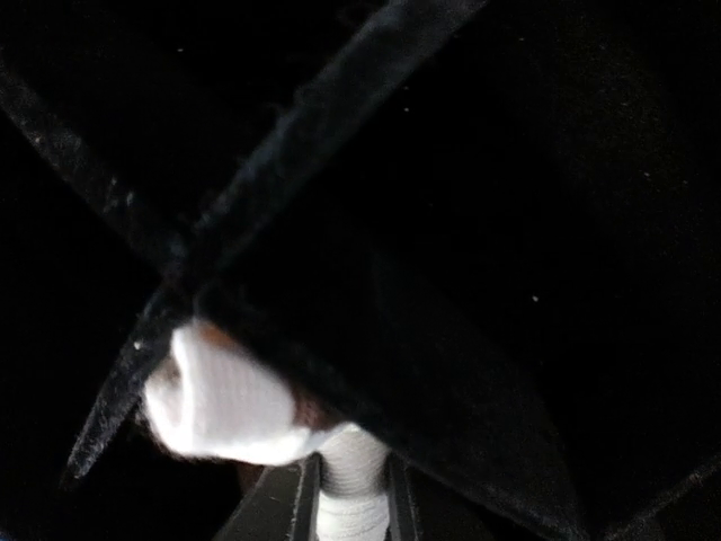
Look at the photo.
Q: distance between the divider at <316, 102> and the cream sock at <220, 401>?
1.2 inches
What distance separates the divider at <316, 102> from the camera?
1.1 inches
Is point <454, 327> nearer to the point the photo was taken from than point <292, 508>? Answer yes or no.
no
distance from camera to the cream sock at <220, 401>?
1.5 inches
I'm wondering how far point <216, 423> is from point <673, 123>.
4.3 inches
